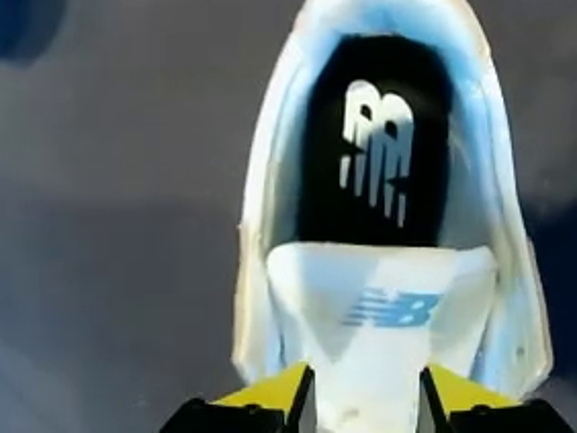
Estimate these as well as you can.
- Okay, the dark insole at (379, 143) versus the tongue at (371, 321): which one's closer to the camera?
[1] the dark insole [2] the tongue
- 2
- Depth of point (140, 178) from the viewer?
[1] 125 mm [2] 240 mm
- 2
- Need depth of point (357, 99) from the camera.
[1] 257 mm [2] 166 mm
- 2
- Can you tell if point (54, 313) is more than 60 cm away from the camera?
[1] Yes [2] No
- 2
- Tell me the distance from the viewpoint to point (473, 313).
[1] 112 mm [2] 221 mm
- 1
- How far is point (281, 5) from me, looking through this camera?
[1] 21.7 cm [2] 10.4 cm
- 1
